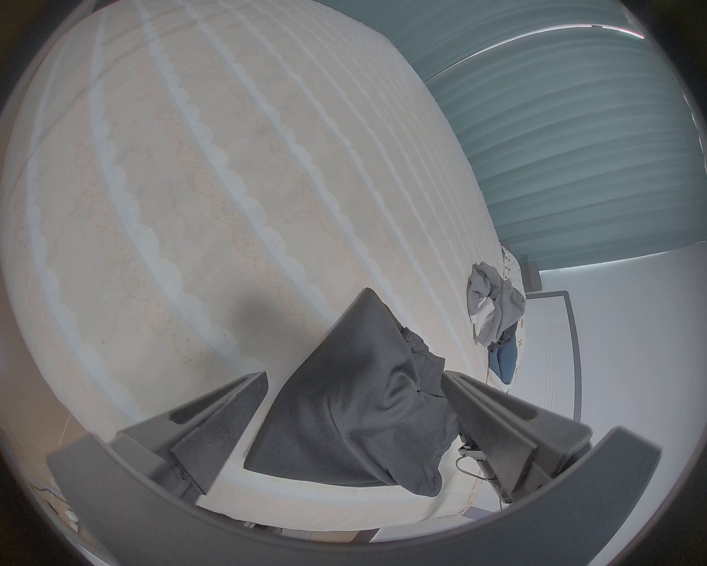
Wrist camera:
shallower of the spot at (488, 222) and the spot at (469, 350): the spot at (469, 350)
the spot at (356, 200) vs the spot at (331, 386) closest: the spot at (331, 386)
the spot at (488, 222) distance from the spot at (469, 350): 80.5 cm
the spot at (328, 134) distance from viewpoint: 19.4 cm
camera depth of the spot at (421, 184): 33.6 cm
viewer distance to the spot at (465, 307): 41.4 cm
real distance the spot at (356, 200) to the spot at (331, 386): 19.5 cm
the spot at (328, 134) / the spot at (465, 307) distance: 44.0 cm
